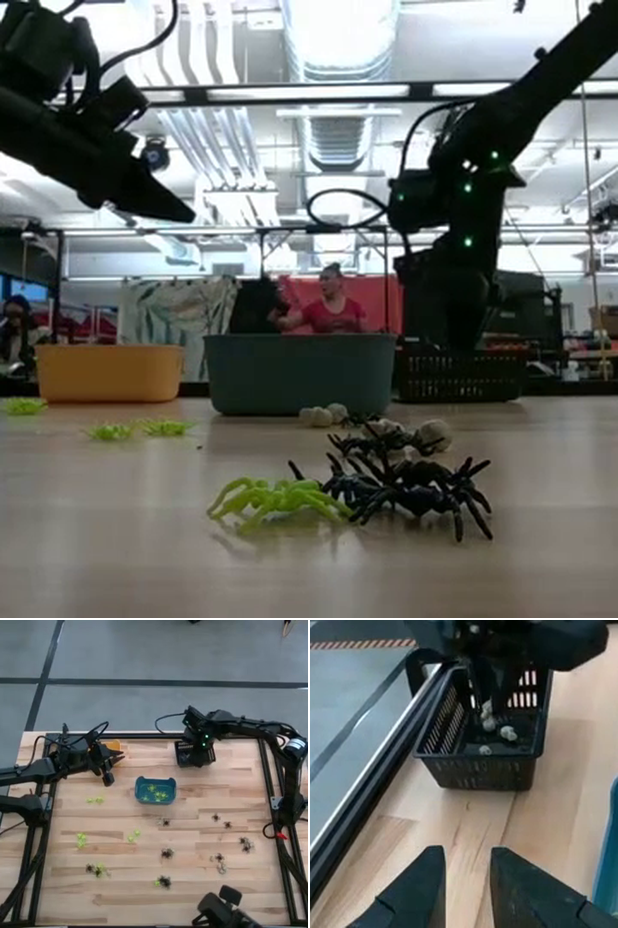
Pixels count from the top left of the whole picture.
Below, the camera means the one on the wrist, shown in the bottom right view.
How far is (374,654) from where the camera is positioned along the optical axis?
2.707 m

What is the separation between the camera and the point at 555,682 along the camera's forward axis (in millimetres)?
510

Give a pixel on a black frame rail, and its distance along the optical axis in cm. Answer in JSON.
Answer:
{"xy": [350, 832], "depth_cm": 37.1}

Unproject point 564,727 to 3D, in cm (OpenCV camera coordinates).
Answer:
(10.2, -4.7, 44.3)

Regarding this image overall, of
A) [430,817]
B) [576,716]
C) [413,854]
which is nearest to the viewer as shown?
[413,854]

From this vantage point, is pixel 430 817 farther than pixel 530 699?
No

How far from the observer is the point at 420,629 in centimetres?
33.0

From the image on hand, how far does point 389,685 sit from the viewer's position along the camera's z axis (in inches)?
92.55

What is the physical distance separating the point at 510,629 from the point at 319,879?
252 millimetres

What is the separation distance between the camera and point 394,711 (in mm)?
2138

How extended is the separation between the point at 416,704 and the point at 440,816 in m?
0.174

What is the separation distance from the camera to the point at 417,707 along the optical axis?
49.6 centimetres

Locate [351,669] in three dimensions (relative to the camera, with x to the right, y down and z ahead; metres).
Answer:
(-0.706, -0.652, 2.607)

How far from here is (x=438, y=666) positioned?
0.562 metres

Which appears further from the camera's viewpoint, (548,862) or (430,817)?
(430,817)

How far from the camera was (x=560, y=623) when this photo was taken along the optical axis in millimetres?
322

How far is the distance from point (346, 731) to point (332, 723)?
0.144 m

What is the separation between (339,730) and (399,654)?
789mm
